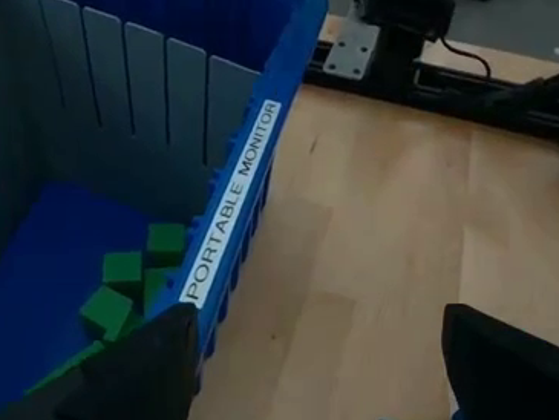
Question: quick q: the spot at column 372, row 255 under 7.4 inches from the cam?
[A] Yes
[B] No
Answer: B

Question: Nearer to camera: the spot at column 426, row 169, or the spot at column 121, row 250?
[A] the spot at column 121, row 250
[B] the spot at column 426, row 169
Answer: A

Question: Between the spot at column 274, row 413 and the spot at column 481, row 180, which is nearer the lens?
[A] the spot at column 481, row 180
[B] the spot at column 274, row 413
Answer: B

